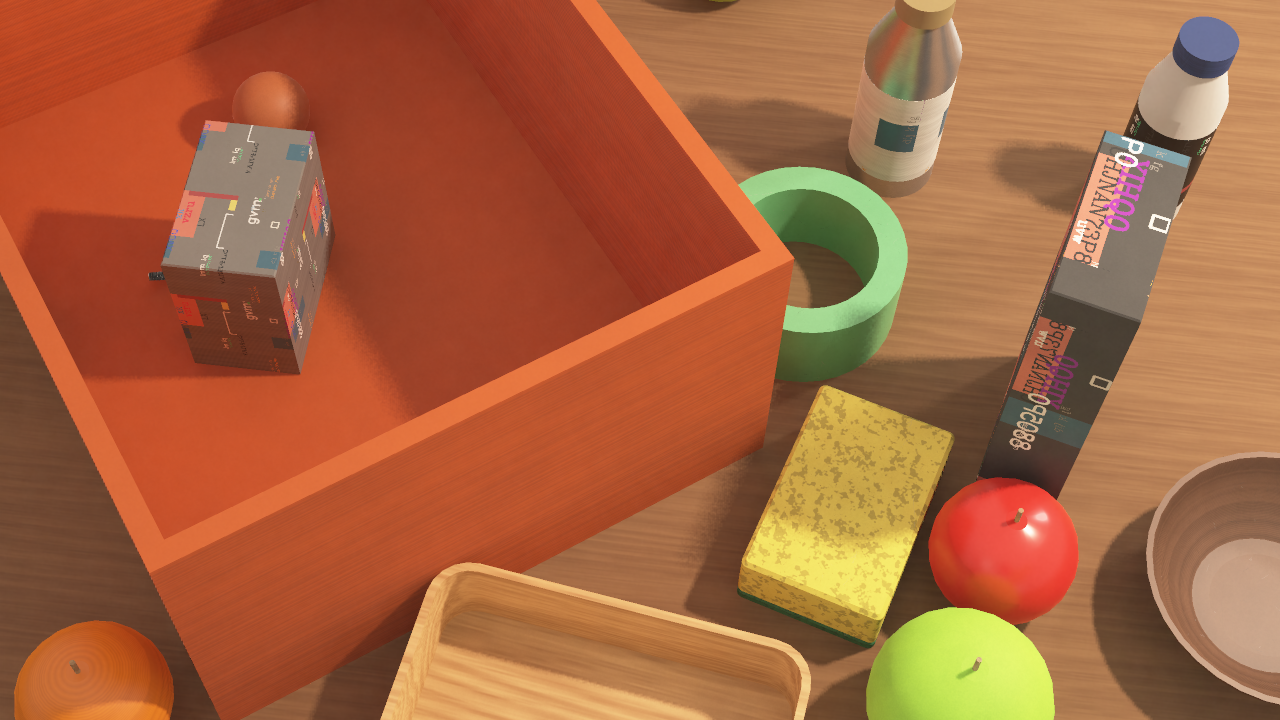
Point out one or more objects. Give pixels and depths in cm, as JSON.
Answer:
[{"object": "box", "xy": [250, 247], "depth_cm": 87.7}, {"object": "bottle", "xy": [904, 97], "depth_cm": 94.6}]

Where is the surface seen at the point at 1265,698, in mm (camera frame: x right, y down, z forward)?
(286, 155, 826)

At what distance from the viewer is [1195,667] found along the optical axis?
2.868ft

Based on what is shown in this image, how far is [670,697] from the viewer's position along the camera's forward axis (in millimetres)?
857

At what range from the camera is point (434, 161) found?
3.351 ft

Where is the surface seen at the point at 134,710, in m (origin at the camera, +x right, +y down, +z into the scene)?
(-0.222, 0.154, 0.796)

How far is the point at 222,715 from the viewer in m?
0.836

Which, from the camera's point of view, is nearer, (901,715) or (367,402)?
(901,715)

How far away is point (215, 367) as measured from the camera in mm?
947

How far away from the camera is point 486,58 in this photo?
3.372 feet

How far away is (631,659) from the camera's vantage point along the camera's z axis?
0.866 metres

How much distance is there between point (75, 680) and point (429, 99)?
40.6cm

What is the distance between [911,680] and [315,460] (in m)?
0.323

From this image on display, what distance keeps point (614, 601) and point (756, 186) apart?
0.826 ft

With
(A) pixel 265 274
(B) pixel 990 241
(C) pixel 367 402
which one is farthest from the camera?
(B) pixel 990 241

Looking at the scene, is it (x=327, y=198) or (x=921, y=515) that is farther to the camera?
(x=327, y=198)

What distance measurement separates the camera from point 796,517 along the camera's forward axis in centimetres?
87.0

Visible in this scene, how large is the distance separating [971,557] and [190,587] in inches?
13.91
